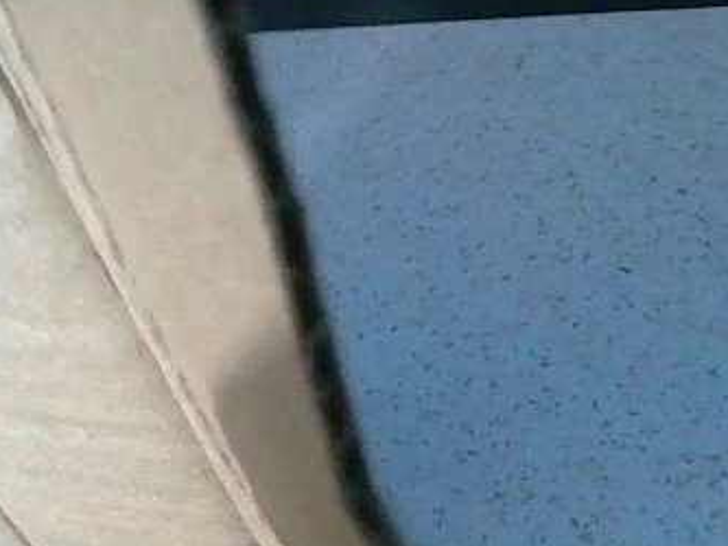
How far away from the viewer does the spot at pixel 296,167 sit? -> 459 mm
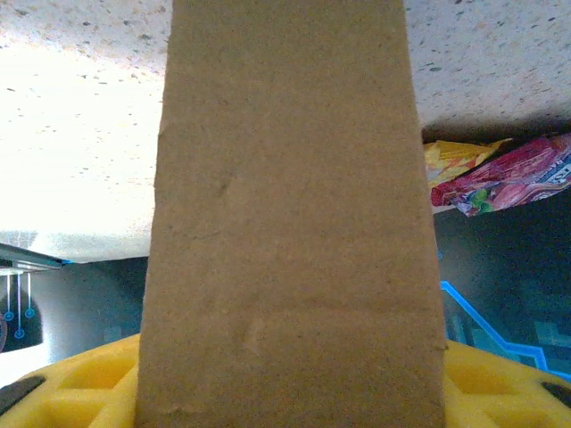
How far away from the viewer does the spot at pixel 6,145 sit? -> 167 mm
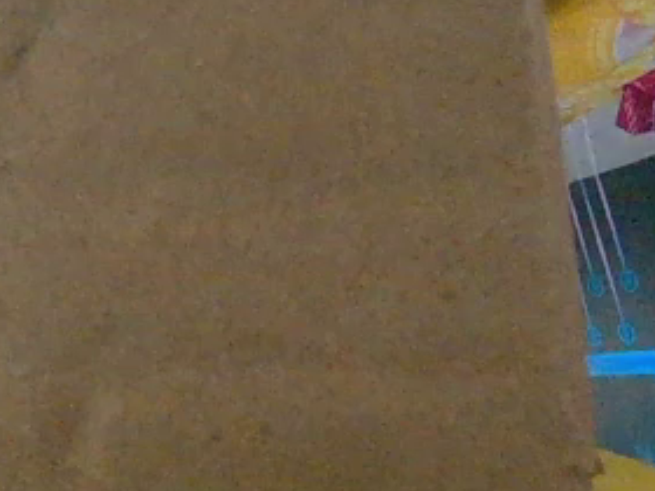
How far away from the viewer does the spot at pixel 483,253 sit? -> 63 mm
